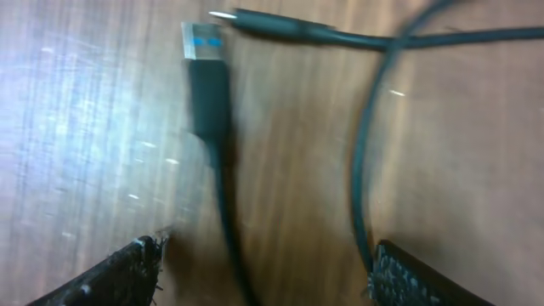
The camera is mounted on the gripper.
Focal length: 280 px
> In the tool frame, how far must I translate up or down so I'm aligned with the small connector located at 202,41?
66 mm up
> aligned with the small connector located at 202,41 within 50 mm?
No
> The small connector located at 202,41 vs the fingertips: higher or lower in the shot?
Higher
